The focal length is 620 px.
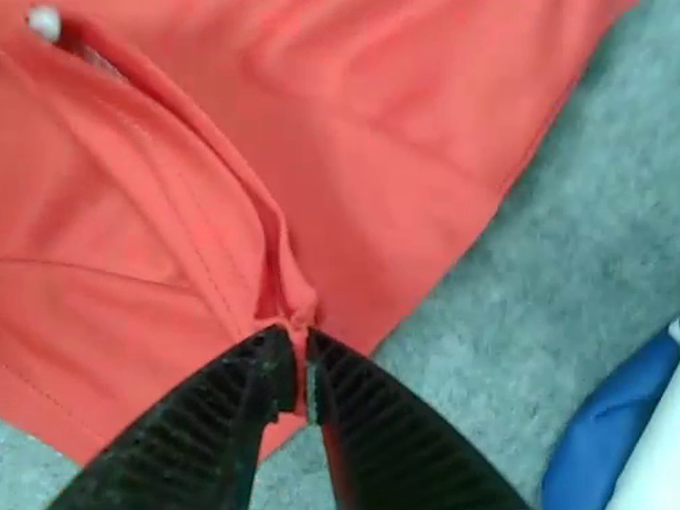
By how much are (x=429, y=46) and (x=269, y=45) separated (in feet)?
0.156

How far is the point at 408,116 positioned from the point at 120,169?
0.089 metres

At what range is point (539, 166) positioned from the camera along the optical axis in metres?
0.204

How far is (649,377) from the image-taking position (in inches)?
8.09

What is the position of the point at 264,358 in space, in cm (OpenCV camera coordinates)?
(-1.5, 2.1, 12.2)

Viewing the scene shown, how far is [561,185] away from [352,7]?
0.291 feet

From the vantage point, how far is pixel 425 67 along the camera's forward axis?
18.7 cm

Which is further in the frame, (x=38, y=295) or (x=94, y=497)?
(x=38, y=295)

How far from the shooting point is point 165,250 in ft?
0.637

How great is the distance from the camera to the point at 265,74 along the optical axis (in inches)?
7.39

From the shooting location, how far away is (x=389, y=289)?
197 millimetres

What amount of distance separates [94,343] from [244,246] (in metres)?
0.059

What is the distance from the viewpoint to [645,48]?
0.644ft

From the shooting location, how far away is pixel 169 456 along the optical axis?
93 millimetres

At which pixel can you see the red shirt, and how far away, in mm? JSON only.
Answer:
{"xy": [320, 97], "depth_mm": 189}

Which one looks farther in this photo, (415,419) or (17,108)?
(17,108)

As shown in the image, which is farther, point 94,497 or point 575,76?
point 575,76

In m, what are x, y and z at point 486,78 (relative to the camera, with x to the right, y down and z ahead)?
(0.044, -0.053, 0.185)
